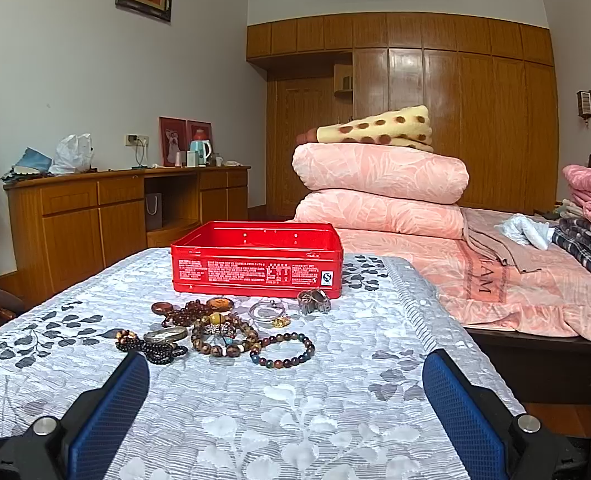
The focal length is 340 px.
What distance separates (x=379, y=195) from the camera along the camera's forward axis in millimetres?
1207

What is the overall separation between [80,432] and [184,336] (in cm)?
30.0

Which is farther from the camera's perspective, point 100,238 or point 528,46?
point 528,46

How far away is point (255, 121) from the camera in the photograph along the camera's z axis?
14.137ft

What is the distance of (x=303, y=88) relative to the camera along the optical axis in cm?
425.2

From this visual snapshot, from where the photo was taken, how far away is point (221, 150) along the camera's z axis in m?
3.63

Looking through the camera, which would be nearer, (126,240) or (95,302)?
(95,302)

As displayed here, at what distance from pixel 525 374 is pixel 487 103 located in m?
3.15

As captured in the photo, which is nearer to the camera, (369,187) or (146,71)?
(369,187)

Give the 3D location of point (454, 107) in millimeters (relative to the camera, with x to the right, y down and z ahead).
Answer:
(1691, -1419, 3154)

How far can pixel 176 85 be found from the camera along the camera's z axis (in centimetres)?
281.6

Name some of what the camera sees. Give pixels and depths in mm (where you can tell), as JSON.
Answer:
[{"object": "quilted table cover", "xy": [286, 461], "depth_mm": 184}, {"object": "dark bead strand", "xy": [153, 348]}, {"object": "multicoloured bead bracelet", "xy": [283, 350]}]

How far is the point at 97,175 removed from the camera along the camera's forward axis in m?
1.68

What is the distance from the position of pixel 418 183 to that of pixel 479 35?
10.275 feet

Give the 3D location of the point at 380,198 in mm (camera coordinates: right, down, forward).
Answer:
(306, -149, 1203)

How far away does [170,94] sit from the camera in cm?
276.5

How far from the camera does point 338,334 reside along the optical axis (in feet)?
1.20

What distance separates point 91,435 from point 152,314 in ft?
1.20
